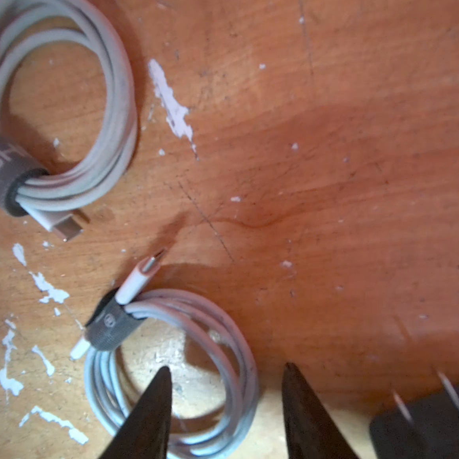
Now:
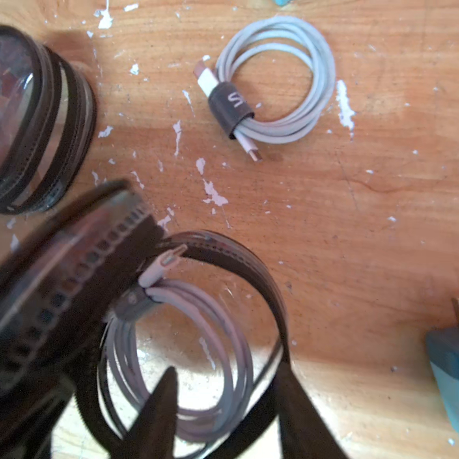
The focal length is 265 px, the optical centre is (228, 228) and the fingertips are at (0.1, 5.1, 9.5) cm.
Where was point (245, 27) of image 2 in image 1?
out of view
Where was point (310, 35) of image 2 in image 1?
[68, 3]
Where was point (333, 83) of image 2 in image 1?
[127, 76]
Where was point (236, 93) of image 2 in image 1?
out of view
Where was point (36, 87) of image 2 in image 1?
out of view
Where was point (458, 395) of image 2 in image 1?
out of view
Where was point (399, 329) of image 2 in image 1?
[335, 415]
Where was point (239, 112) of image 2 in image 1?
out of view
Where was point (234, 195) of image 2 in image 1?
[72, 284]
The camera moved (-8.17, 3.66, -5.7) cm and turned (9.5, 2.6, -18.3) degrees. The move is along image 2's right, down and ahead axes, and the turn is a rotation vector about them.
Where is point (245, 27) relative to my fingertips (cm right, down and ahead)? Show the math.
Same point in image 1: out of view, so can't triangulate
Depth ≈ 15.9 cm
Right of the camera ≈ 1.0 cm
Down from the camera ≈ -11.3 cm
Offset = (right, down, depth) − fingertips = (1.0, -11.3, 15.9) − (0.1, 5.1, 9.5) = (0.9, -16.4, 6.4) cm
If I closed now, would that point be between the fingertips? no
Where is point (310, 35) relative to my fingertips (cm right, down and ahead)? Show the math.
Same point in image 1: (68, 3)
Lens distortion: small
With the camera's turn undone = (68, 3) rotated by (-9.5, -2.6, 18.3) degrees = (138, 31)
Parallax in x = 138 − 310 = -172 px
Pixels from centre = 138 − 228 = -90 px
Depth = (focal length × move right − pixels from centre × move ahead) / parallax = (265 × (-8.17) − (-90) × (-5.7)) / (-172) = (-2165.05 − 513) / (-172) = -2678.05 / (-172) = 15.6 cm
Right of the camera ≈ 4.8 cm
Down from the camera ≈ -10.6 cm
Offset = (right, down, depth) − fingertips = (4.8, -10.6, 15.6) − (0.1, 5.1, 9.5) = (4.7, -15.7, 6.1) cm
If I closed now, would that point be between the fingertips? no
